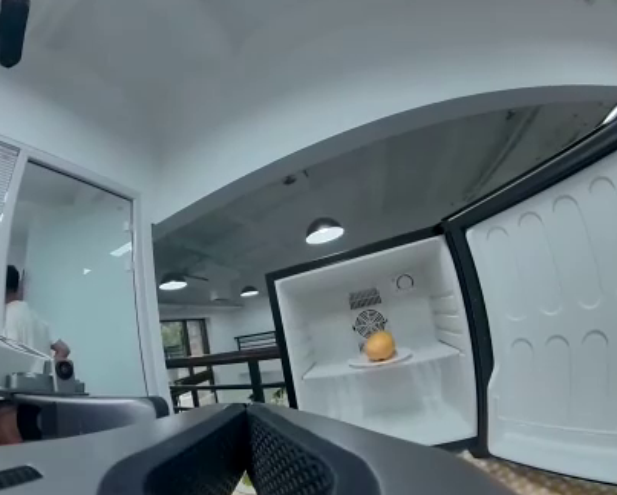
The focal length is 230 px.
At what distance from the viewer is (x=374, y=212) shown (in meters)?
4.144

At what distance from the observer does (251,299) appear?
4605mm

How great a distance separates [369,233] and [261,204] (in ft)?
6.779

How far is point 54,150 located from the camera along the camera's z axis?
98.1 cm

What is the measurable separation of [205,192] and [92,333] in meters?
1.299

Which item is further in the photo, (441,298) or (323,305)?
(323,305)

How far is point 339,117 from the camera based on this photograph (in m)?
1.513

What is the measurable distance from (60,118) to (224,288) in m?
4.092

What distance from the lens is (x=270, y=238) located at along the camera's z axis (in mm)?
4211

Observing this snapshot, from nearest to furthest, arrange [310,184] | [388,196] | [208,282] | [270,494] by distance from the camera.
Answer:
[270,494] → [310,184] → [388,196] → [208,282]

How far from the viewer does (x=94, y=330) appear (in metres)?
0.993

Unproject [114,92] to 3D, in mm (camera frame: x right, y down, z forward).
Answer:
(-1727, -1640, 1603)

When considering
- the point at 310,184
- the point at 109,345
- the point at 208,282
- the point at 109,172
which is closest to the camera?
the point at 109,345

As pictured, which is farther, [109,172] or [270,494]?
[109,172]

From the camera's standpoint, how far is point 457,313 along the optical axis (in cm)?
45.3

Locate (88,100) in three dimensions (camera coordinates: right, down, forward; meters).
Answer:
(-1.753, -1.419, 1.319)

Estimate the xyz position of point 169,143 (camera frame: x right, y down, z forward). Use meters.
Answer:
(-1.287, -1.086, 1.964)

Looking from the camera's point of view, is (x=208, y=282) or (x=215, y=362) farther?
(x=208, y=282)

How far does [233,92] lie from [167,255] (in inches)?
121.28

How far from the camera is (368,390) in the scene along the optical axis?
612 millimetres

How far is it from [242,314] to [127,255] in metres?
3.446

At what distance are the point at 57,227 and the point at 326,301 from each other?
5.570 feet

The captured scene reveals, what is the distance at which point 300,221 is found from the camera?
3.973 meters
